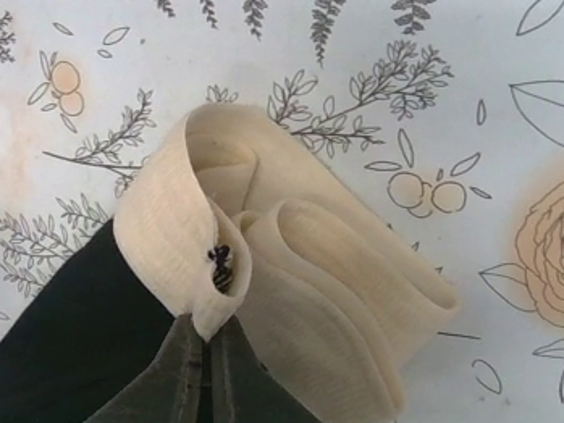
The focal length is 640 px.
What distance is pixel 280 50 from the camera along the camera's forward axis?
0.167 metres

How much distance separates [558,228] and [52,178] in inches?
5.73

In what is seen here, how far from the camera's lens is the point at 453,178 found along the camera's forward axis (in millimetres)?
162

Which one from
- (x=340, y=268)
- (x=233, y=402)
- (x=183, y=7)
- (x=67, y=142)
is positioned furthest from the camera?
(x=67, y=142)

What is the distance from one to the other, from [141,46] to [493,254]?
0.359 feet

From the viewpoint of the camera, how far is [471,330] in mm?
170

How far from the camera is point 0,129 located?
0.200 m

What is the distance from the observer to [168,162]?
0.140m

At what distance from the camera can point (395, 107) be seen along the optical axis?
162 mm

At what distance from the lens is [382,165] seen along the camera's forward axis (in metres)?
0.167

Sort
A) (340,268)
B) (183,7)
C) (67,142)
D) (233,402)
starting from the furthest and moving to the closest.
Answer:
(67,142) > (183,7) > (340,268) > (233,402)

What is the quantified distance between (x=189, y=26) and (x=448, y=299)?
99 mm

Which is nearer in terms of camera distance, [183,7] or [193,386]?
[193,386]

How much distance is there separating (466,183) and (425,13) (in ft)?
0.137

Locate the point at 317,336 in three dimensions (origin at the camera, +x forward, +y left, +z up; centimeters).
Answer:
(14.1, -0.8, -2.8)

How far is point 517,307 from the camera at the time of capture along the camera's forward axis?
165 mm

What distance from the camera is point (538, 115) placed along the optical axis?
154mm

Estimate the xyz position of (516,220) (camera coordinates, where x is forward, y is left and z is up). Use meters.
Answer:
(0.161, -0.056, -0.002)

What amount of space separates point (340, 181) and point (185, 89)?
5.0 centimetres

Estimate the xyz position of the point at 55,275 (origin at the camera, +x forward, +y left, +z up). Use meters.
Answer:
(0.193, 0.071, -0.020)

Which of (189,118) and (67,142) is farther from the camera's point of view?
(67,142)
